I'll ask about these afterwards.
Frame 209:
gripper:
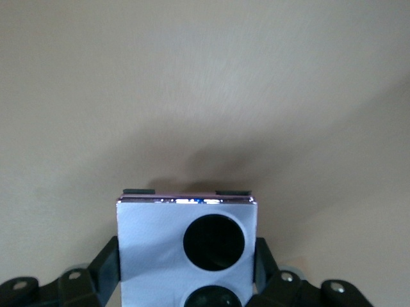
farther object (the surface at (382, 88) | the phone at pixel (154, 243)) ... The surface at (382, 88).
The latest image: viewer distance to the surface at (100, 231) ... 19.2 cm.
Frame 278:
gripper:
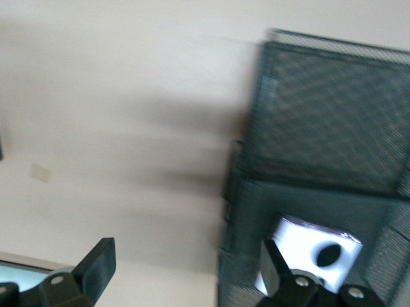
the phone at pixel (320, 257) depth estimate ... 23.5 cm.
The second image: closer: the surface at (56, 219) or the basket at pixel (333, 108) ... The basket at pixel (333, 108).
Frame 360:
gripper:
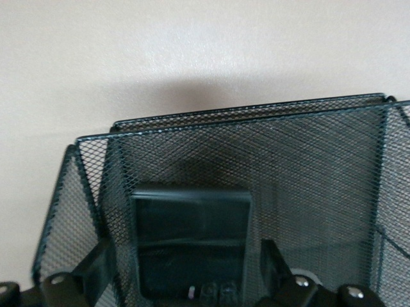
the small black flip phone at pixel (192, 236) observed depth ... 16.5 cm.
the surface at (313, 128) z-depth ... 22.6 cm.
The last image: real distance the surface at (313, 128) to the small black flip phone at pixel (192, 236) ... 14.7 cm.
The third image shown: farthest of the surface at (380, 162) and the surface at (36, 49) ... The surface at (380, 162).
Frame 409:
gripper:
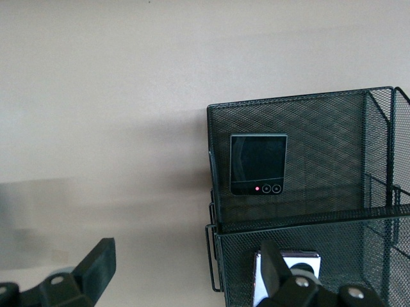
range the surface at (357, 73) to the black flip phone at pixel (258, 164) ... 22.4 cm.
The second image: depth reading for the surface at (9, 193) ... 38.7 cm.
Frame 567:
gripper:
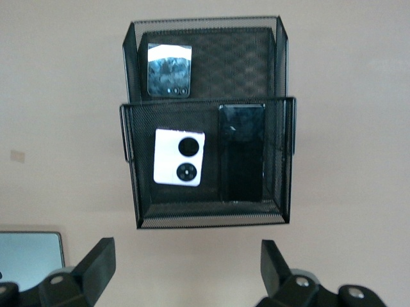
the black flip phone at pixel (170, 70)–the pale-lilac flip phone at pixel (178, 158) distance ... 15.2 cm.
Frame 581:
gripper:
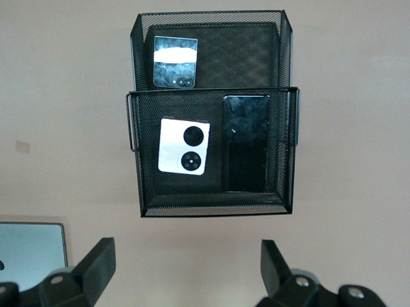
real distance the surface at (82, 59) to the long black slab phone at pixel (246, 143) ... 36.9 cm.
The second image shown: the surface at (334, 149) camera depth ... 35.0 cm.
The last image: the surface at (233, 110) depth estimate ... 40.4 cm.
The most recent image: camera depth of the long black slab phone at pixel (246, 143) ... 43.1 cm.
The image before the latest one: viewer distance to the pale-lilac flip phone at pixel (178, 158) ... 38.2 cm.
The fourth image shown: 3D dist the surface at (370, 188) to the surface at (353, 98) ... 14.7 cm.
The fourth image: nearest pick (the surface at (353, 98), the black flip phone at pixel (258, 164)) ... The black flip phone at pixel (258, 164).
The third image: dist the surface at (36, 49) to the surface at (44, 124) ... 6.1 cm.
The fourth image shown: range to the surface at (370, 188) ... 39.7 cm.
